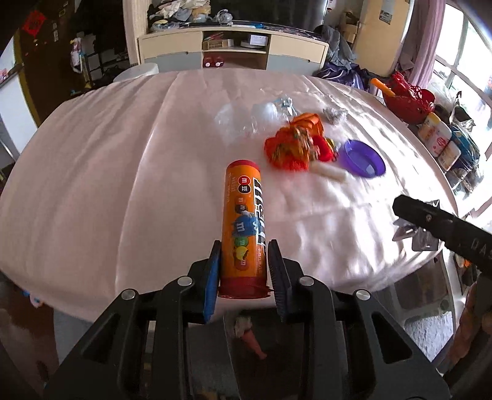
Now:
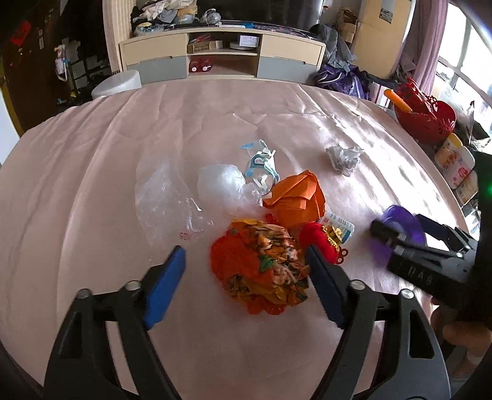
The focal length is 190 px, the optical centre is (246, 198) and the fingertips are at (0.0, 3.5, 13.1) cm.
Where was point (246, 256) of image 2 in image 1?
[284, 137]
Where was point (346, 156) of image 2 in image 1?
[335, 112]
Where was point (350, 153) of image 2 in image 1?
[338, 111]
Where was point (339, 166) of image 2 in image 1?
[331, 118]
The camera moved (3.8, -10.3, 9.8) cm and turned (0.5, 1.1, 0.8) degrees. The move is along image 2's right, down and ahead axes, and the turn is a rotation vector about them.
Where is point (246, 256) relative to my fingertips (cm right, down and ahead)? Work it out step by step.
Same point in image 1: (284, 137)
Lens distortion: too large to triangulate
Depth by eye ~ 10.1 cm
Right of the camera = (x - centre x) * depth / focal length = (246 - 246) * 10.1 / 190 = 0.0 cm
Down from the camera = (y - centre y) * depth / focal length = (256 - 198) * 10.1 / 190 = 3.1 cm
Offset = (right, down, depth) - fingertips = (0.0, 3.1, 10.1) - (0.0, 3.5, 13.1) = (0.0, -0.4, -3.0) cm
Would closing now pinch that exact spot? maybe
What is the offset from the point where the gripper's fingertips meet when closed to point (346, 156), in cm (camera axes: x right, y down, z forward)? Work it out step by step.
Same point in image 1: (335, 112)
Lens distortion: too large to triangulate
Depth by eye ~ 18.4 cm
Right of the camera ~ 10.9 cm
Down from the camera ~ -4.5 cm
Offset = (right, down, depth) - fingertips = (10.9, -4.5, 18.4) - (0.0, 3.5, 13.1) = (10.9, -8.0, 5.3) cm
Would closing now pinch that exact spot? no
